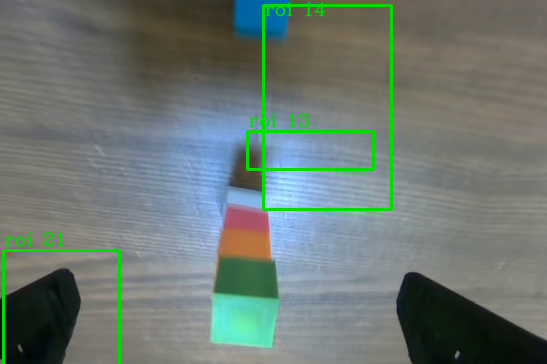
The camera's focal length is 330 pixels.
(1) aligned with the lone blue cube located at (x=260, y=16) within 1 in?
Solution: no
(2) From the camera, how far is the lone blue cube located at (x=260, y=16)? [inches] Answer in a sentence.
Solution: From the viewpoint of this photo, the lone blue cube located at (x=260, y=16) is 6.3 in away.
